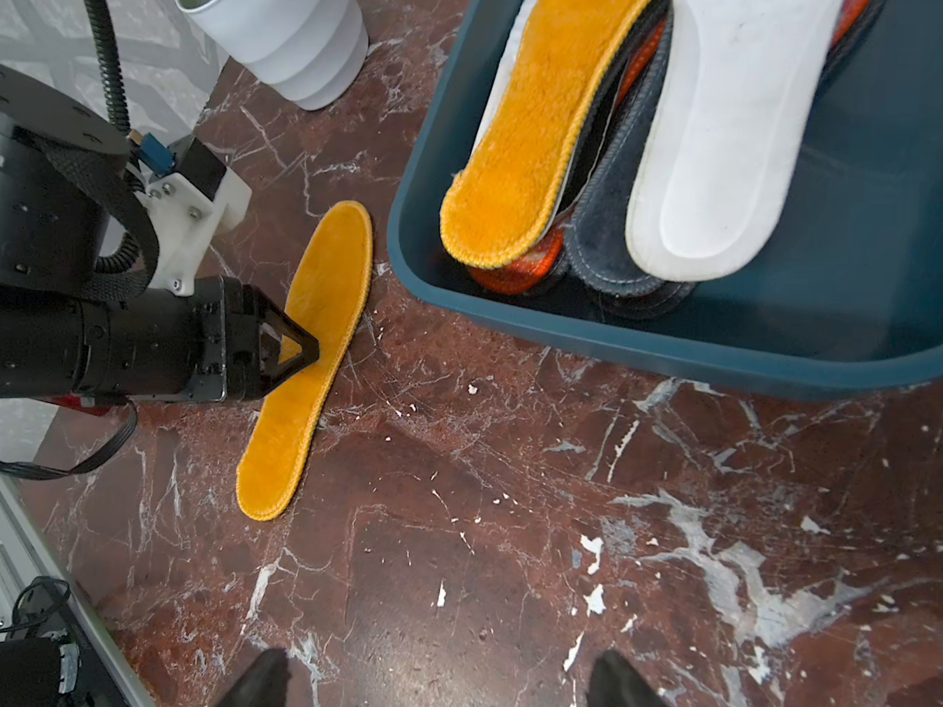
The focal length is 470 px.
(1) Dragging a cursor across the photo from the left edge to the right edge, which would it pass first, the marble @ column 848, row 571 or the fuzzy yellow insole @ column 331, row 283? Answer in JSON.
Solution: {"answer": "the fuzzy yellow insole"}
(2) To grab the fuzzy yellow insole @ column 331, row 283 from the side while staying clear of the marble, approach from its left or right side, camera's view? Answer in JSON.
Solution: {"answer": "left"}
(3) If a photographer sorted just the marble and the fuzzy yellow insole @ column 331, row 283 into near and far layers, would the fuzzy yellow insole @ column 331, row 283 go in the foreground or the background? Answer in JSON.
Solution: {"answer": "the background"}
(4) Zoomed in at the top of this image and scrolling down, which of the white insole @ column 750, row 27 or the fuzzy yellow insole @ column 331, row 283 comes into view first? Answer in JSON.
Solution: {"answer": "the white insole"}
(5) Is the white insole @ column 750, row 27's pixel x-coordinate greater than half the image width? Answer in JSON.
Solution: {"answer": "yes"}
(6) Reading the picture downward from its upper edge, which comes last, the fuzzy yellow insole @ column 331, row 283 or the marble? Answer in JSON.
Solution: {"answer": "the marble"}
